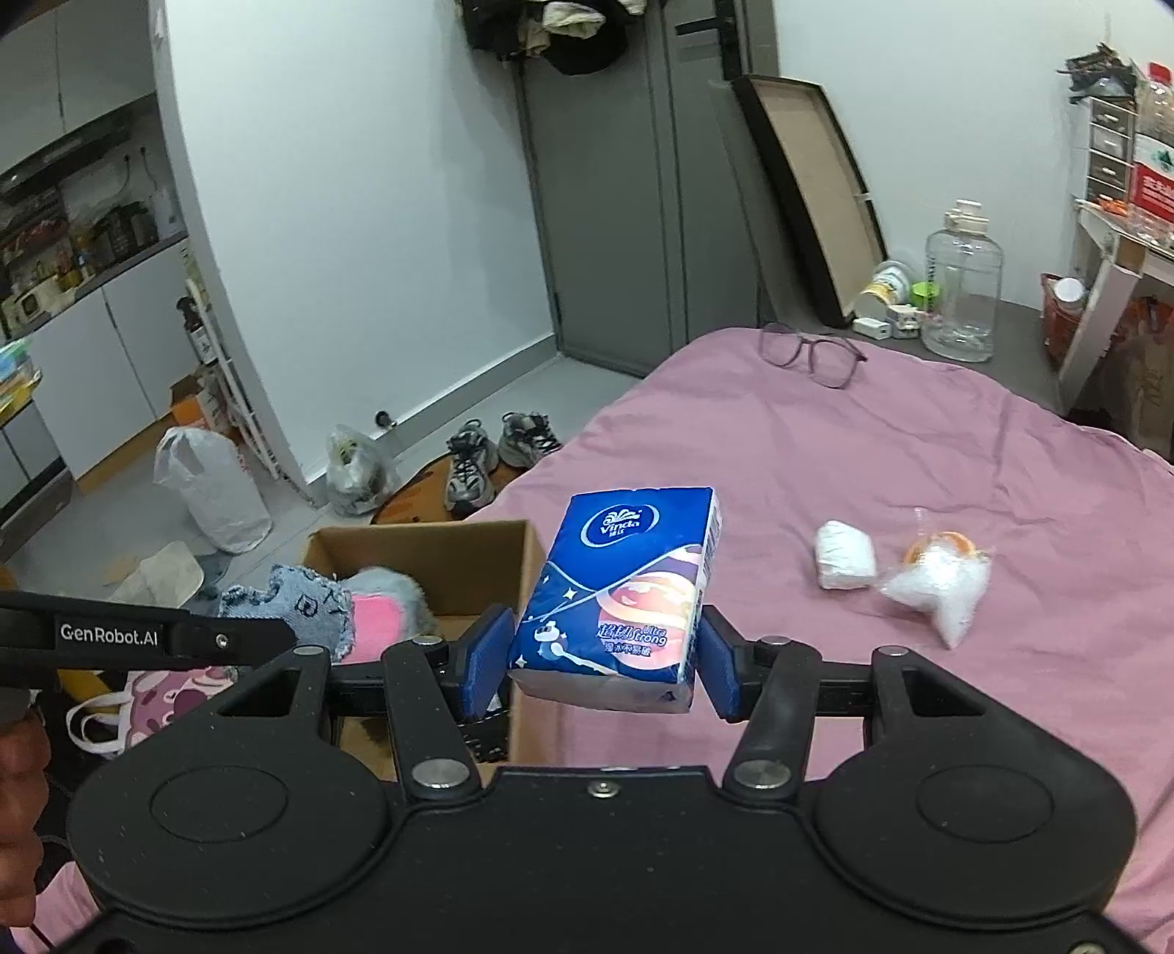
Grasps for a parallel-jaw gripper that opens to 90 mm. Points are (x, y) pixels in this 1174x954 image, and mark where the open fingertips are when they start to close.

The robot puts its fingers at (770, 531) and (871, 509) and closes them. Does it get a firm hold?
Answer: No

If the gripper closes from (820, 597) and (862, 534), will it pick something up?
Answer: Yes

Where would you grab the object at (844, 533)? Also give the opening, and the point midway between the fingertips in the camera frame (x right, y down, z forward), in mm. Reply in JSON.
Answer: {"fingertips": [[801, 563], [884, 561]], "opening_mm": 64, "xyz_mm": [175, 57, 371]}

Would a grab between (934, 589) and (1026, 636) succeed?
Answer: No

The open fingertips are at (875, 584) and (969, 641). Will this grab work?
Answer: Yes

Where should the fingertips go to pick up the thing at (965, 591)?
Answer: [[892, 561], [990, 608]]

